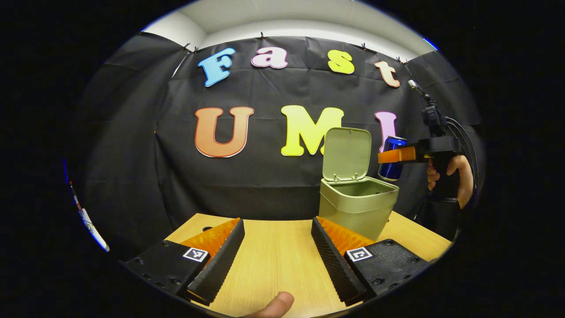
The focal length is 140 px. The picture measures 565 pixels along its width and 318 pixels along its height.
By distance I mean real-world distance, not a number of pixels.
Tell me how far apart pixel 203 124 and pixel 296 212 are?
671 millimetres

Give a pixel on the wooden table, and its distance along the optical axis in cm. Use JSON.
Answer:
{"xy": [273, 251], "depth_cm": 37.4}

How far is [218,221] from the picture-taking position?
54.6 cm

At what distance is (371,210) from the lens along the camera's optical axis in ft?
0.82

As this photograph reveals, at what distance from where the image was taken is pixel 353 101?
2.154 feet

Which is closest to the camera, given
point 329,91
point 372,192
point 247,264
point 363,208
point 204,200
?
point 363,208

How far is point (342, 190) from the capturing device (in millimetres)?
438

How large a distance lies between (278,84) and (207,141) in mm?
502

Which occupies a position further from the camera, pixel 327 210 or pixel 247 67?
pixel 247 67

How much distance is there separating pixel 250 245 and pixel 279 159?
43.1cm

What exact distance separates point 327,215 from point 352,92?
757mm

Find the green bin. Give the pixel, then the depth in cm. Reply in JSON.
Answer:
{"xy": [358, 211], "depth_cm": 24.9}

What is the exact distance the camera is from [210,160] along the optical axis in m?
0.60

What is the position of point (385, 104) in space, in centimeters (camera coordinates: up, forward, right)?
(39.9, 62.0, 64.7)

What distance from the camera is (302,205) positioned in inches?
25.43

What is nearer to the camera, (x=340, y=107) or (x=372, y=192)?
(x=372, y=192)

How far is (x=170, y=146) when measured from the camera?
0.56 m

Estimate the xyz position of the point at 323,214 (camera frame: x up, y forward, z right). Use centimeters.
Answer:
(-17.8, 38.2, 12.9)

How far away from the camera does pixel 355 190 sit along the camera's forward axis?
44.4 centimetres
